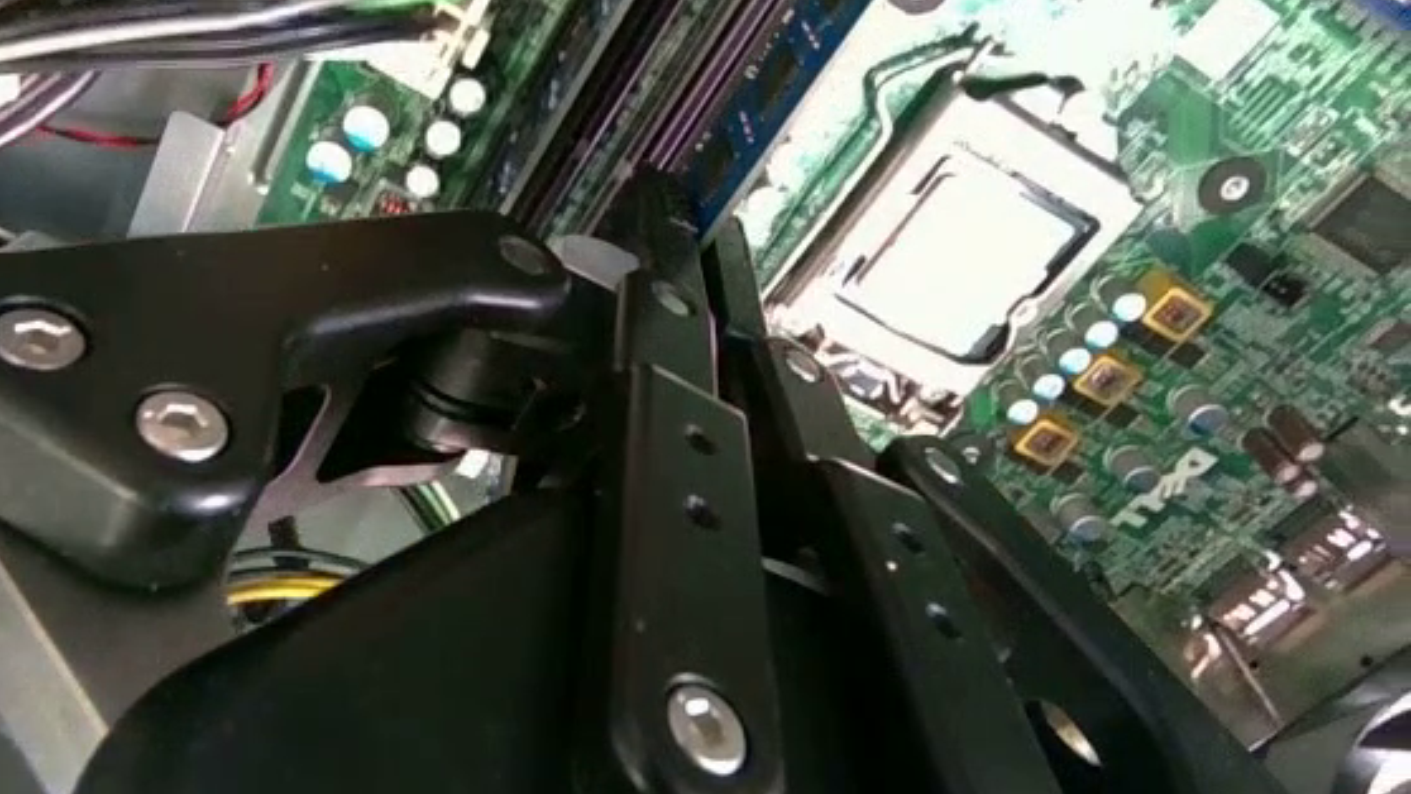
- What's the depth of the processor socket in this frame?
[a] 12.1 inches
[b] 20.5 inches
[c] 7.1 inches
- [c]
- open gripper how much for the processor socket?
[a] 1.1 inches
[b] 3.1 inches
[c] 2.2 inches
[d] 1.6 inches
- [c]
